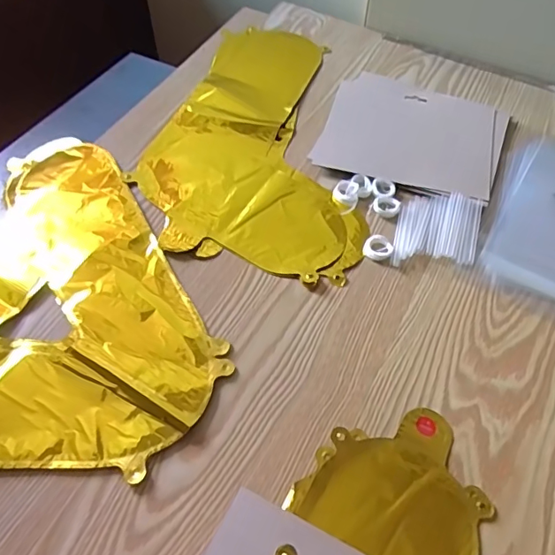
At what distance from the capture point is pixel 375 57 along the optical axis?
0.719 m

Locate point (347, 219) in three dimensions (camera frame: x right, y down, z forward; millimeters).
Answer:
(74, -61, 538)

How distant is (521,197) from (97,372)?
46.4 centimetres

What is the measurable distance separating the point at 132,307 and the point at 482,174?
0.403 metres

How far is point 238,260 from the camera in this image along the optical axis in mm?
502

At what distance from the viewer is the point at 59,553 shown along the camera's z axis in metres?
0.348

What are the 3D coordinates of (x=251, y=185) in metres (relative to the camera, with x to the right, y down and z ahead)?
(-0.029, -0.102, 0.564)

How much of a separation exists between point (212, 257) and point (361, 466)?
9.50 inches

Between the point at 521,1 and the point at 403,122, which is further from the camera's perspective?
the point at 521,1

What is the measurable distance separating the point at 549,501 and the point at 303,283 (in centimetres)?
26.1

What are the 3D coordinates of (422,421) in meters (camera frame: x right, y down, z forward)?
(0.116, 0.114, 0.406)

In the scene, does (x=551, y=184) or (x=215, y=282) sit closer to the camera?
(x=215, y=282)

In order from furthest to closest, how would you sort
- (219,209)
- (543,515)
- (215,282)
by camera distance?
(219,209), (215,282), (543,515)

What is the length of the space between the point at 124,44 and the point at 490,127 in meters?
0.997

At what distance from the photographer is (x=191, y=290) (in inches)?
18.95

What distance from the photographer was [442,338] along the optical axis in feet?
1.491

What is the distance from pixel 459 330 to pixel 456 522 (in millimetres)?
163

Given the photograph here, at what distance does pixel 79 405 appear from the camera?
1.353 feet

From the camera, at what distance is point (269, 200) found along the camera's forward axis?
1.805 ft

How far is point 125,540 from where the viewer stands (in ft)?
1.164

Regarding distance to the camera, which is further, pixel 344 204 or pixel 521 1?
pixel 521 1

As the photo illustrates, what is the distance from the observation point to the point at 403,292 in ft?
1.583

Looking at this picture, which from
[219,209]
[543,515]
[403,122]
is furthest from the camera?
[403,122]
